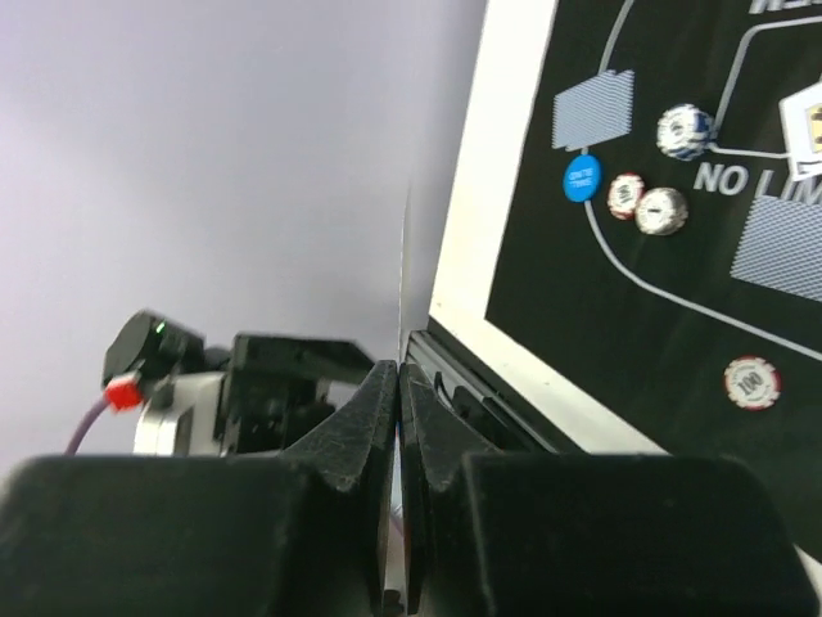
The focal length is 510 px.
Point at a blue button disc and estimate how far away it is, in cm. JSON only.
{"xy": [583, 174], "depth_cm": 54.0}
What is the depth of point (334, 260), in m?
0.828
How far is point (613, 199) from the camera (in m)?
0.496
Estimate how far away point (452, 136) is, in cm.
83.3
